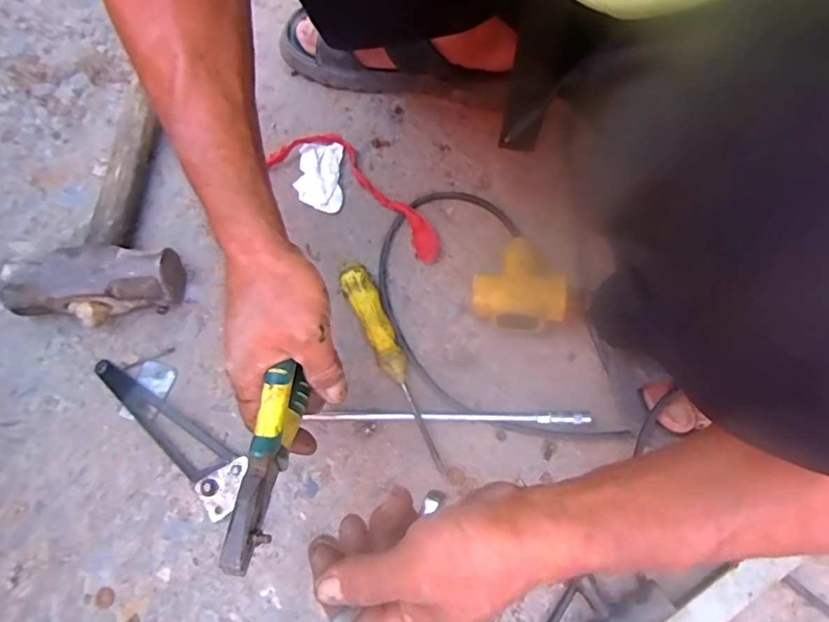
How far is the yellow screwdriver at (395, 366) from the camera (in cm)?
48.0
